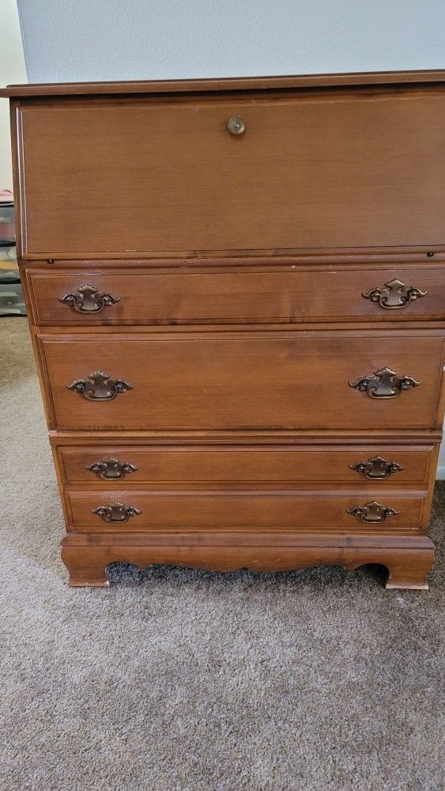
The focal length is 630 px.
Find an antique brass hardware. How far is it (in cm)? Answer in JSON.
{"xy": [384, 384], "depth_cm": 114.4}
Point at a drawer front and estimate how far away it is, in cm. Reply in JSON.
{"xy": [244, 463], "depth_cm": 122.8}
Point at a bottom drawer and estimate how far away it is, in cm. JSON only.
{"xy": [246, 511], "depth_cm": 127.3}
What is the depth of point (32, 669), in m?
1.176
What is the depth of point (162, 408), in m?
1.185
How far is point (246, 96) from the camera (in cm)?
102.3
